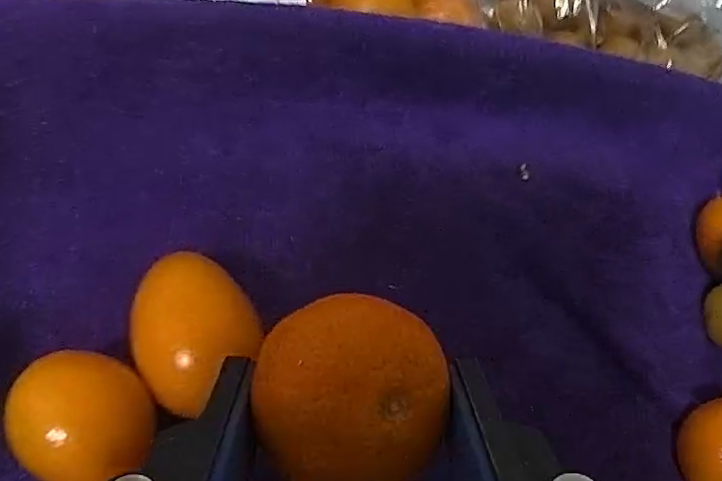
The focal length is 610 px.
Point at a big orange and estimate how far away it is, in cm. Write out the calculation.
Location: (351, 375)
Edges: (252, 398), (448, 398)
Apparent span = 448 - 252 = 196 px
Actual span: about 3.6 cm
Distance = focal length * actual span / apparent span = 610 * 3.6 / 196 = 11.2 cm
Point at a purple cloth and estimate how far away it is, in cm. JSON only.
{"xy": [510, 188], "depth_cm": 20.9}
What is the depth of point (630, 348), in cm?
18.6
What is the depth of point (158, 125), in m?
0.179
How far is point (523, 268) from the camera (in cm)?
19.2
